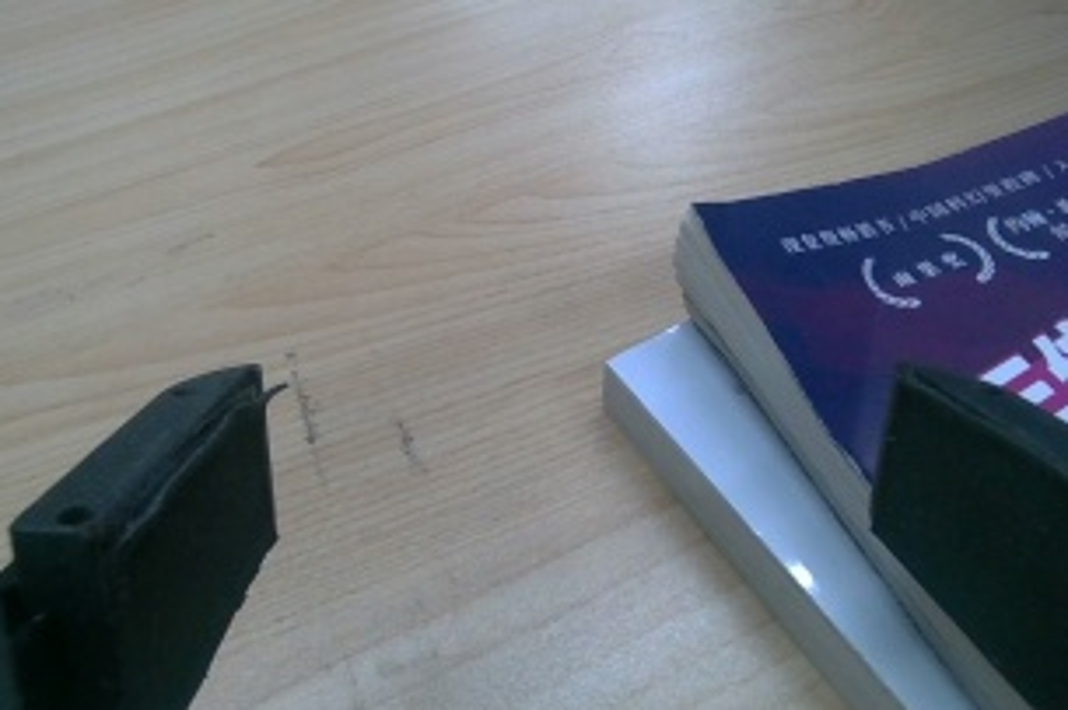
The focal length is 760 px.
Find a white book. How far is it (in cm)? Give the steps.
Pixel: (747, 484)
Edge pixels: (767, 603), (852, 541)
Size in the image = √((852 - 767)² + (603 - 541)²) = 105 px
Physical size ≈ 2.0 cm
Distance from the camera = focal length × physical size / size in the image = 760 × 2.0 / 105 = 14.5 cm
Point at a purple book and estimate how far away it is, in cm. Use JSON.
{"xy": [1010, 271], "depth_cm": 16.2}
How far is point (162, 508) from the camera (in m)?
0.071
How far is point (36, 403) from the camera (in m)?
0.194
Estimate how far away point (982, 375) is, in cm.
14.7
